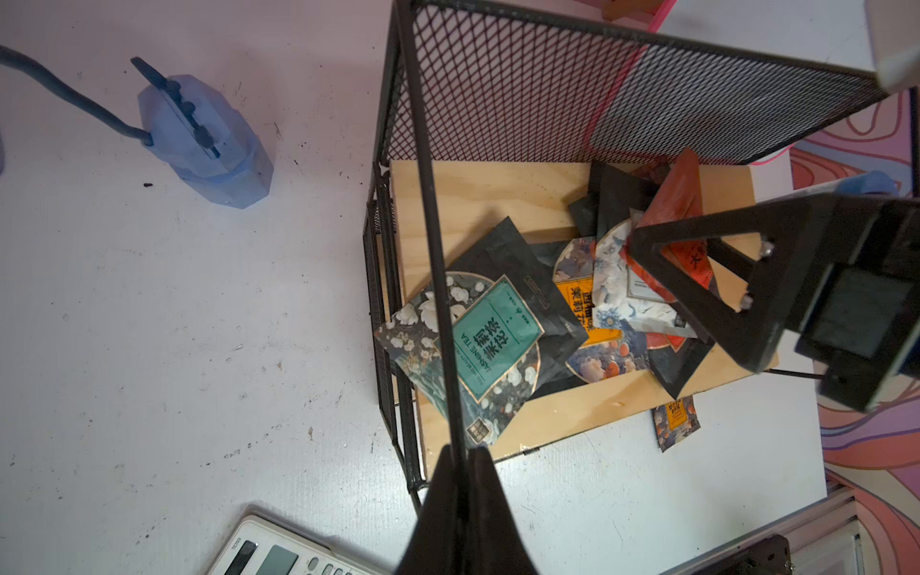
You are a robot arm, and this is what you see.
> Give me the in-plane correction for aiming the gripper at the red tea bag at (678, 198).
Shift 13.7 centimetres to the right and 4.1 centimetres up.
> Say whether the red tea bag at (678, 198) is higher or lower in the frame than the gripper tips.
In the frame, the red tea bag at (678, 198) appears higher than the gripper tips.
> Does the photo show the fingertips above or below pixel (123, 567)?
In the photo, the fingertips are above pixel (123, 567).
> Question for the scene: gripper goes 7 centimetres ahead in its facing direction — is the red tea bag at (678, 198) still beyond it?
yes
